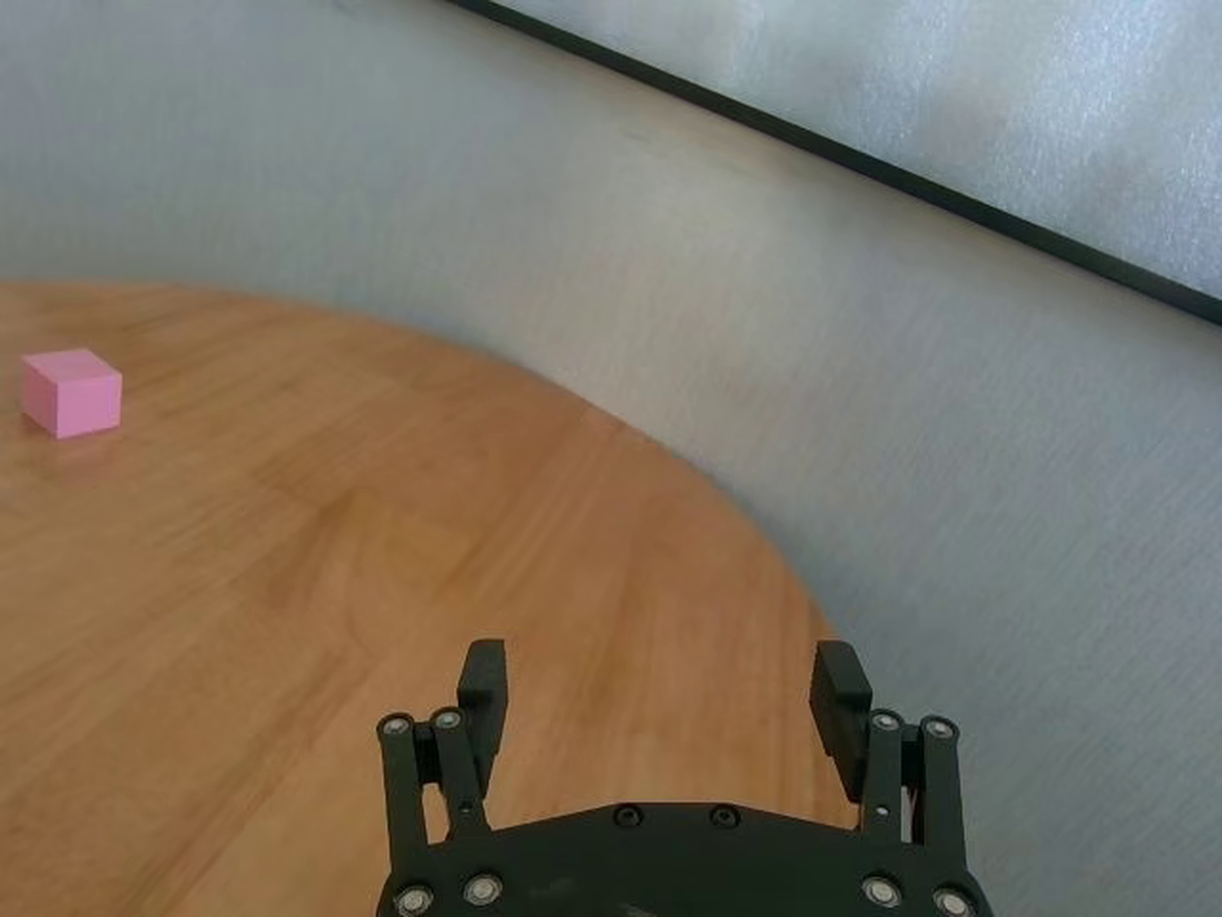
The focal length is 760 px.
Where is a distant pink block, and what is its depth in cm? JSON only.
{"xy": [75, 394], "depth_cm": 35.9}
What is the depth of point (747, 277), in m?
0.540
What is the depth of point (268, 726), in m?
0.273
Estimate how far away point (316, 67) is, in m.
0.653
